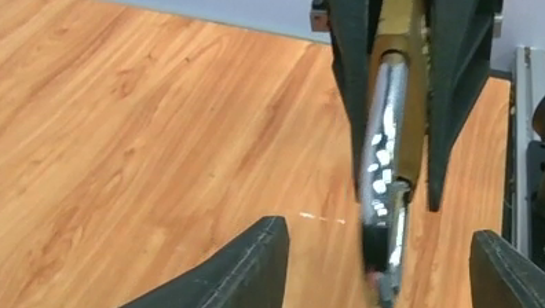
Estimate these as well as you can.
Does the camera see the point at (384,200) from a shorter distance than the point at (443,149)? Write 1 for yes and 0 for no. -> 1
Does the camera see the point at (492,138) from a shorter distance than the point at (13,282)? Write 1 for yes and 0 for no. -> 0
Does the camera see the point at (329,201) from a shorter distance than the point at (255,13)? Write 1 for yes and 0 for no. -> 1
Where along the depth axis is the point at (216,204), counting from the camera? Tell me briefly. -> Somewhere near 561 millimetres.
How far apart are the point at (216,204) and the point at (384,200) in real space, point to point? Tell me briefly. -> My estimate is 439 millimetres.
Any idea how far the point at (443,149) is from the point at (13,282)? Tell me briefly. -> Approximately 418 millimetres.
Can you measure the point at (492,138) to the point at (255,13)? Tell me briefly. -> Just about 406 millimetres.
